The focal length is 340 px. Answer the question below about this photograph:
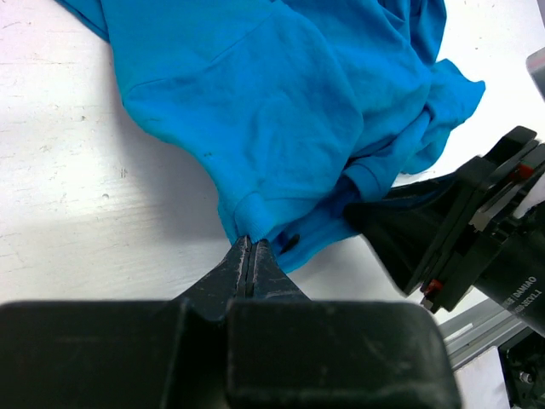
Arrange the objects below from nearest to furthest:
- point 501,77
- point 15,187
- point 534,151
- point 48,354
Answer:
point 48,354, point 534,151, point 15,187, point 501,77

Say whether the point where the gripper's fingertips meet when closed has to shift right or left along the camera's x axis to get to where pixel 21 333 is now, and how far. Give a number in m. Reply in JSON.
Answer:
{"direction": "left", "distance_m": 0.019}

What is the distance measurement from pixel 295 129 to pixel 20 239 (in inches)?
7.32

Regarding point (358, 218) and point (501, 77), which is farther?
point (501, 77)

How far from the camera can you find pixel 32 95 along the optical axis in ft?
0.70

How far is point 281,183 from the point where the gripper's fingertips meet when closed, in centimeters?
7.3

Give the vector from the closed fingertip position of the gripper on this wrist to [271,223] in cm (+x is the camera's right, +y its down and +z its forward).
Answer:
(0.8, -0.8, 4.0)

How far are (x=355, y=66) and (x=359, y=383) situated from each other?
23.7 cm

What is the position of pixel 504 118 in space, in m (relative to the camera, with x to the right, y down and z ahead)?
(0.316, -0.118, 0.437)

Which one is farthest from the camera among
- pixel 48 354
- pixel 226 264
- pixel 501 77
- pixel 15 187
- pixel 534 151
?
pixel 501 77

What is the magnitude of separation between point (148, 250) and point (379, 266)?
0.683 feet

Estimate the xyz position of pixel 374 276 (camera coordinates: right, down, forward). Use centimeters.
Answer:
(10.1, 6.4, 31.2)

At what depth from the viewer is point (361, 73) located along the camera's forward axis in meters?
0.23

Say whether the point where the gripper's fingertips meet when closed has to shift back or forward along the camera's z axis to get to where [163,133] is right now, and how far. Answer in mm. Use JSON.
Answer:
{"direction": "forward", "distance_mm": 54}

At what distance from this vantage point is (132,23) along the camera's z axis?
22.9 centimetres

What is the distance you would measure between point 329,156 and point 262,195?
0.187 ft

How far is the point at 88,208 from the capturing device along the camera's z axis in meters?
0.22

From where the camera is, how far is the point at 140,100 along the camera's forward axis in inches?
8.30

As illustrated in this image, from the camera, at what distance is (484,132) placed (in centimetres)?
41.5

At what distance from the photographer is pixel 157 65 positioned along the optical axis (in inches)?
8.61

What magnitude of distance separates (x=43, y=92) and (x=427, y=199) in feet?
0.82

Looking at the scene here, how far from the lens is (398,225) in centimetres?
21.3

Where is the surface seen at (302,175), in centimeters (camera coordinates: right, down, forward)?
(2.4, -2.1, 21.9)

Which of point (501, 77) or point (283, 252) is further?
point (501, 77)

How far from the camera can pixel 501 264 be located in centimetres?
16.7

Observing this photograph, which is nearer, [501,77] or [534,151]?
[534,151]

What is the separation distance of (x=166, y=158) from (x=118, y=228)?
0.197 feet
